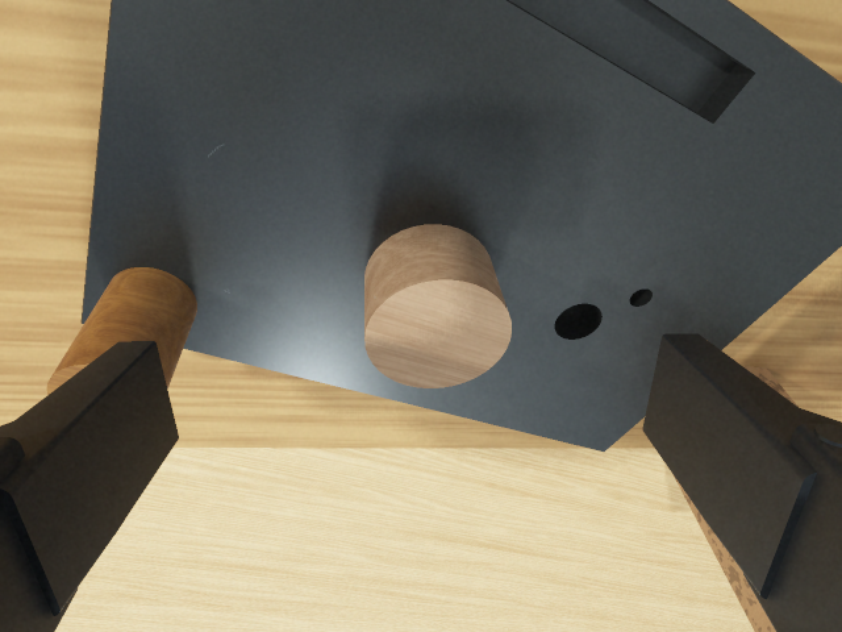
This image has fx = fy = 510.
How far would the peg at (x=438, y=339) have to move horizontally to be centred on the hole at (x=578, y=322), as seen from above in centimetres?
About 5.8 centimetres.
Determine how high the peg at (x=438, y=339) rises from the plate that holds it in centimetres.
About 2.7 centimetres.
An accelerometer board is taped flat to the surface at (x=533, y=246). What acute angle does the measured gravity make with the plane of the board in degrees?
About 90°.
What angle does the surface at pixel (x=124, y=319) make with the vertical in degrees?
About 0°.
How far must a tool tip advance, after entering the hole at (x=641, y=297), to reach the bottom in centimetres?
About 0.6 centimetres.
